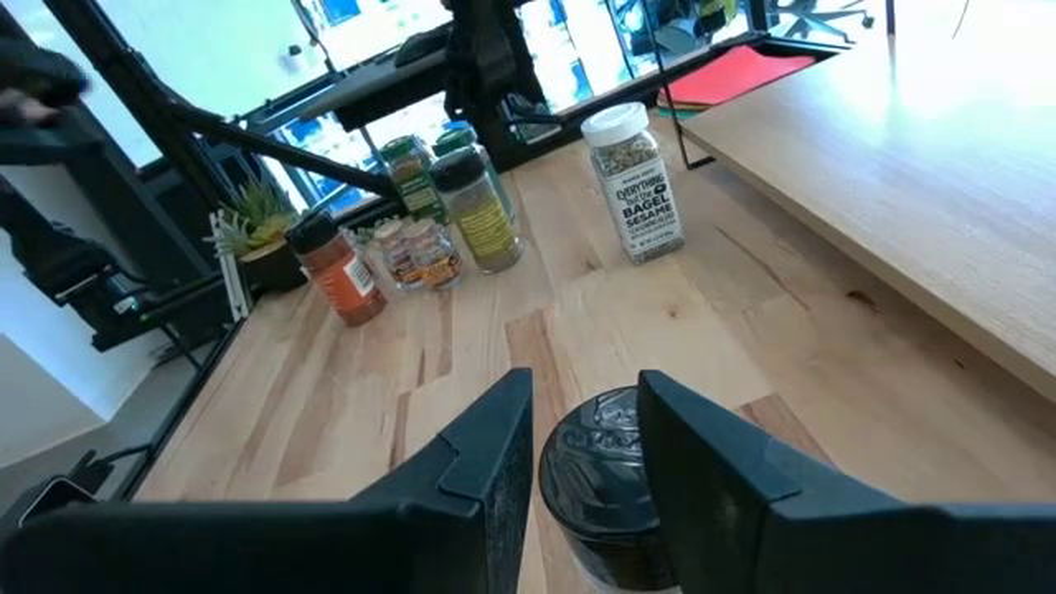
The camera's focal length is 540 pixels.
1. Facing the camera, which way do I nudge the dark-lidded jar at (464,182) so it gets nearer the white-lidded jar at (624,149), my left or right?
left
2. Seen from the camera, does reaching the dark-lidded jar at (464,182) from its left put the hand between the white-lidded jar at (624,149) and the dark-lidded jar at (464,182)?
no
